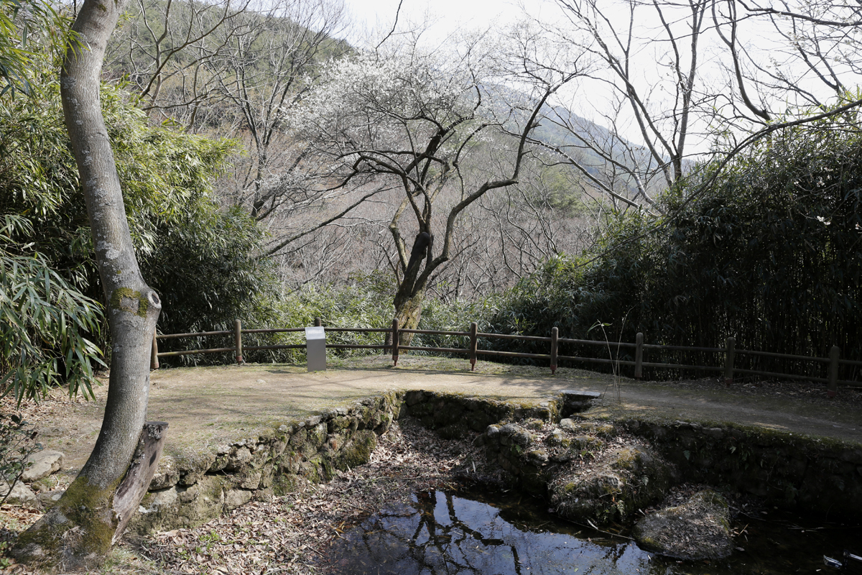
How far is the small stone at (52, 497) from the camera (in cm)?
382.4
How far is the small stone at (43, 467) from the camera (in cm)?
411.7
